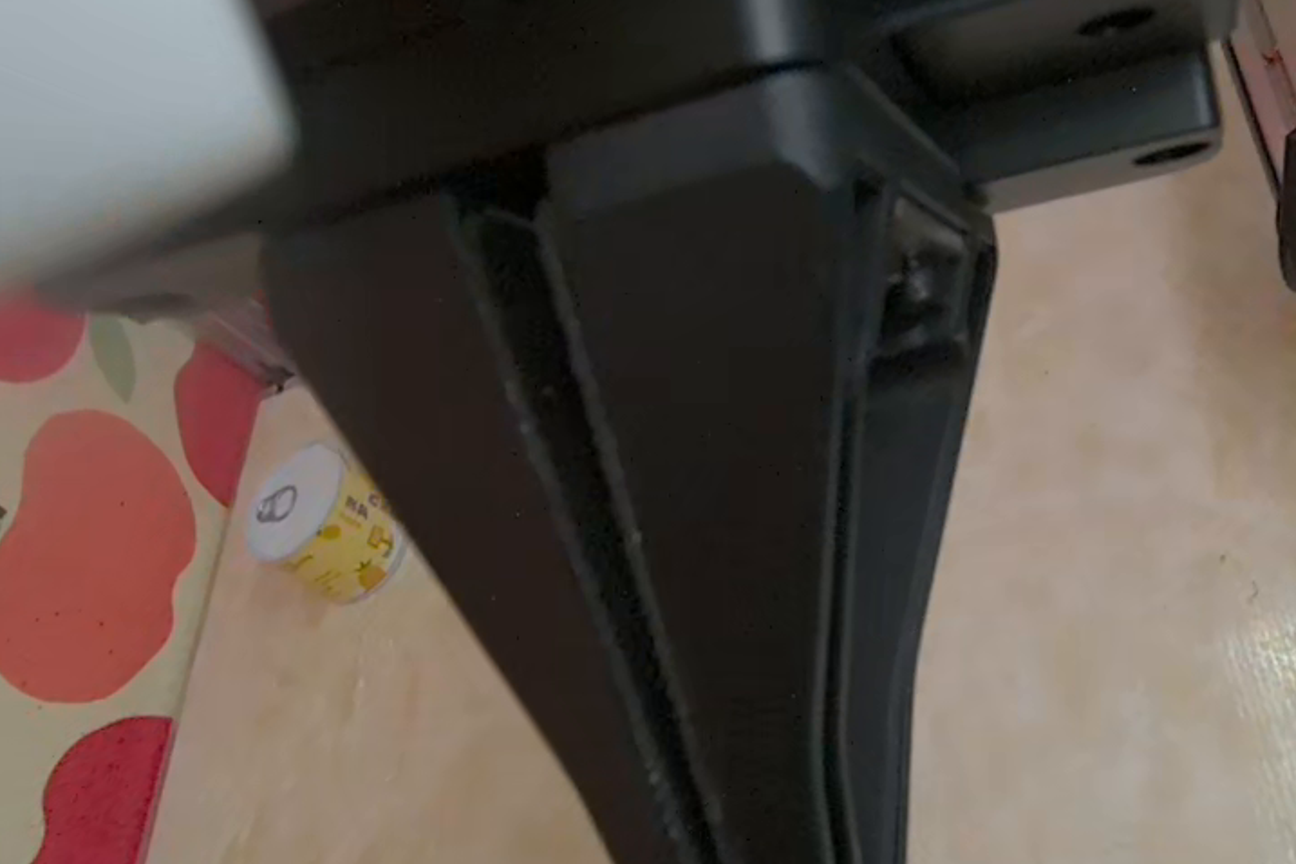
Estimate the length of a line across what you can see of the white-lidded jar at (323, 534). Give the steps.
Actual span: about 9.4 cm
Edges: (267, 472), (373, 590)
Span in the image = sqrt((373 - 267)^2 + (590 - 472)^2) = 159 px
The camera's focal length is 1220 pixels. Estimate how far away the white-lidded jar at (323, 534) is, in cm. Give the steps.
Distance from the camera = focal length * actual span / span in the image = 1220 * 9.4 / 159 = 72.1 cm
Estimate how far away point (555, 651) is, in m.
0.095
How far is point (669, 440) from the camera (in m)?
0.088
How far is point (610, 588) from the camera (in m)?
0.093
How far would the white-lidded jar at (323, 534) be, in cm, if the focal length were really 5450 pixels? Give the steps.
Distance from the camera = focal length * actual span / span in the image = 5450 * 9.4 / 159 = 322.2 cm
